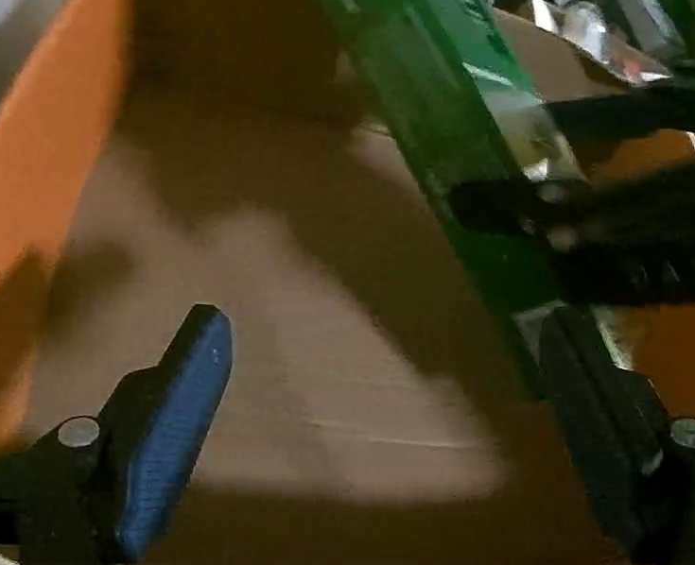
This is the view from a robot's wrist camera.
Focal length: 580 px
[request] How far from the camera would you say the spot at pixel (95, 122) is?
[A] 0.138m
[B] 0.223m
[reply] B
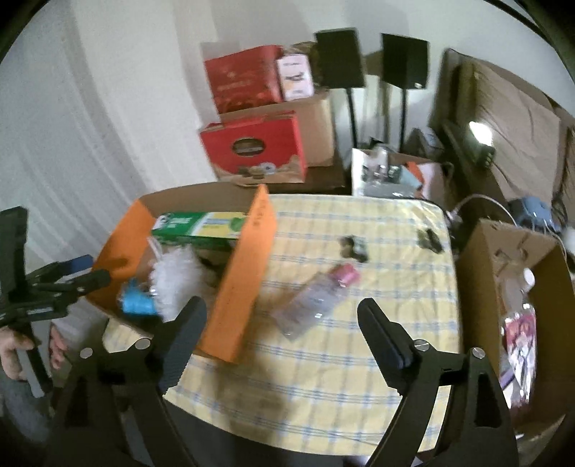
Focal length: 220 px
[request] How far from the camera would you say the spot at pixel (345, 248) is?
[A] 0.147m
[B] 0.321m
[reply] B
